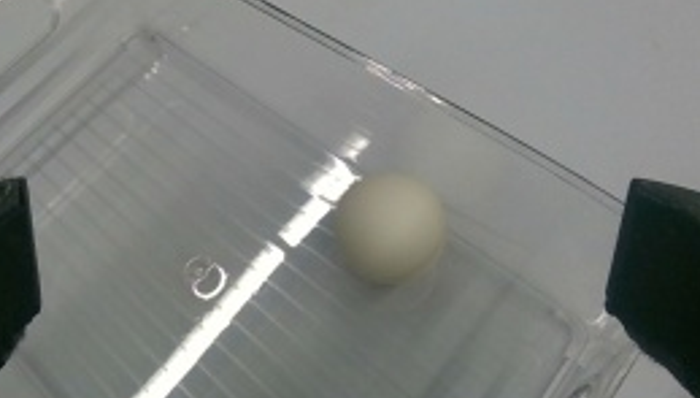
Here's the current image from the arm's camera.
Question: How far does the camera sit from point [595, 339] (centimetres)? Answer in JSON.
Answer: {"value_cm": 22.4}

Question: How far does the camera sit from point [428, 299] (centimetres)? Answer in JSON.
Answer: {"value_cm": 23.1}

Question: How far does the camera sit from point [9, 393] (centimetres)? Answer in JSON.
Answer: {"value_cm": 22.2}

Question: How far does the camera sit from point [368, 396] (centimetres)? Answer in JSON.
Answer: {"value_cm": 21.8}

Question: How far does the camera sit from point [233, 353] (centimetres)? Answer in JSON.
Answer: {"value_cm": 22.6}

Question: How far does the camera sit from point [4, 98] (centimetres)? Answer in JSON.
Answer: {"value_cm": 28.6}

